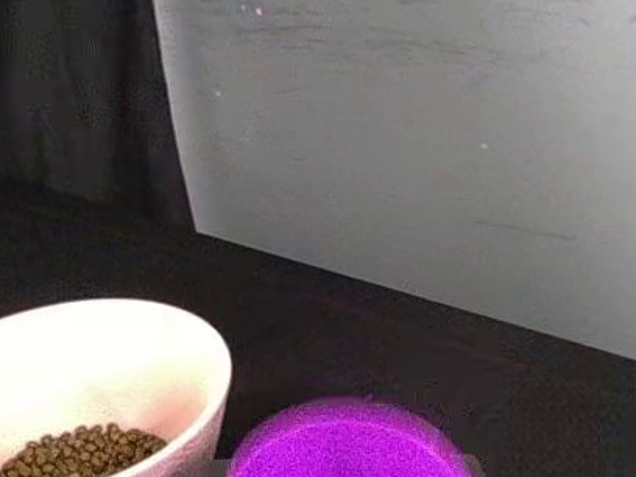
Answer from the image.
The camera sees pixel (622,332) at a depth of 68.8 cm.
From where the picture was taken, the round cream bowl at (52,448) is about 28.0 cm away.
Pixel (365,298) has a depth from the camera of 45.1 cm.
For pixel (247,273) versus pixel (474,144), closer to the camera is pixel (247,273).
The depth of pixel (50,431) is 28.8 cm.
